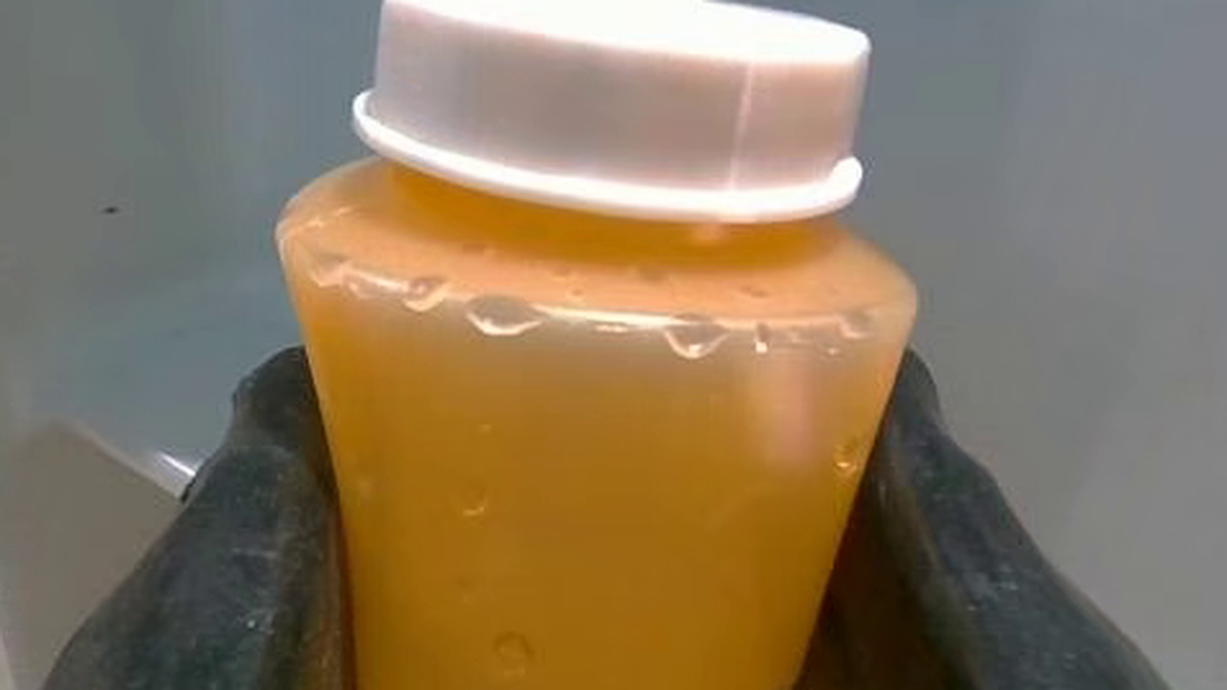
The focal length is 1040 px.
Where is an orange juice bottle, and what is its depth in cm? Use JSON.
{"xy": [603, 338], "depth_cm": 5.9}
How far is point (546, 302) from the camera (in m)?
0.060
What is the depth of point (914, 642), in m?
0.063
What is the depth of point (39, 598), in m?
0.275
